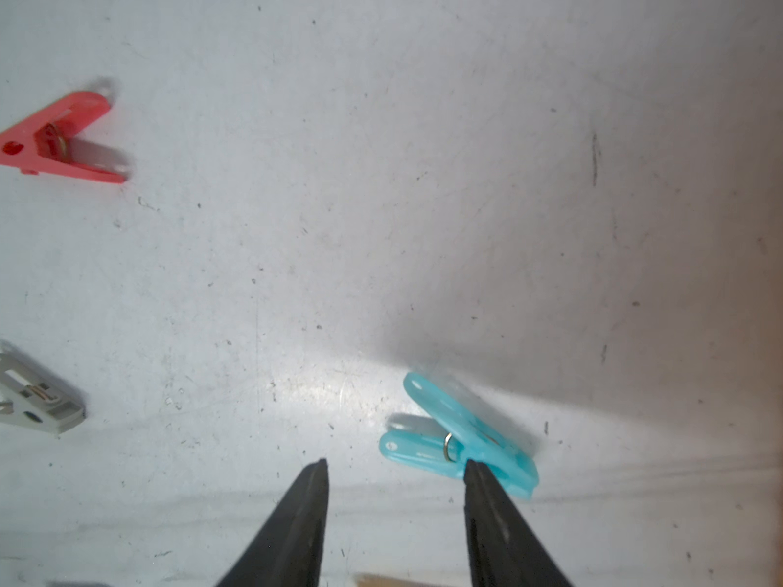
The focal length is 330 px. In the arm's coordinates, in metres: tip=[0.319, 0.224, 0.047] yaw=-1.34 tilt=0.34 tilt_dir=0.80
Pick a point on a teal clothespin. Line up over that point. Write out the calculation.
Teal clothespin: at (467, 443)
Going straight down, the gripper lands at: (416, 419)
Error right in the image ≈ 0.019 m
Error up in the image ≈ -0.003 m
Image right, in the arm's axes = (cos(yaw), sin(yaw)) = (cos(-1.34), sin(-1.34)) = (0.229, -0.973)
Image up, in the arm's axes = (-sin(yaw), cos(yaw)) = (0.973, 0.229)
Move = error right * image right + error up * image up = 0.019 * (0.229, -0.973) + (-0.003) * (0.973, 0.229) = (0.001, -0.019) m
Goal = tip + move = (0.319, 0.224) + (0.001, -0.019) = (0.320, 0.205) m
Length of the move = sqrt(0.001^2 + (-0.019)^2) = 0.019 m
Lined up before the move (within 0.02 m)? 0.019 < 0.02, so yes
